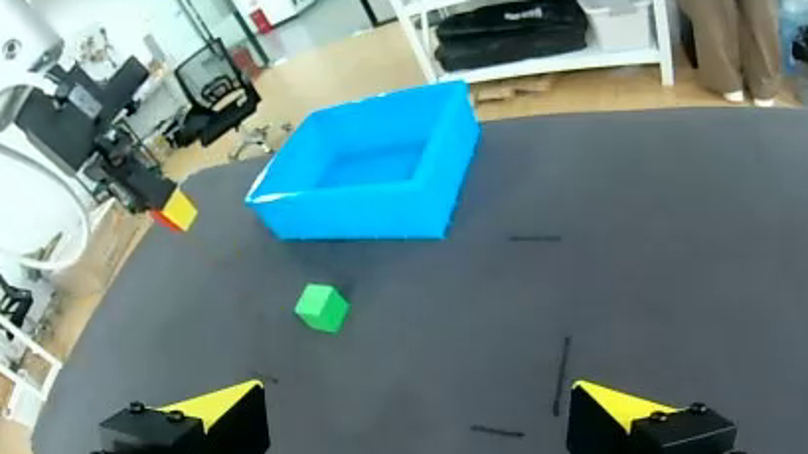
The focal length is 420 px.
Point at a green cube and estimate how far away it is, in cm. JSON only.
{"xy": [324, 308], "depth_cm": 34.9}
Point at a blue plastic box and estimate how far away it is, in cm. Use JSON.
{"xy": [372, 168], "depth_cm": 50.6}
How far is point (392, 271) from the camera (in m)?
0.385
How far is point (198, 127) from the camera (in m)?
2.303
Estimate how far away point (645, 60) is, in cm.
147.7
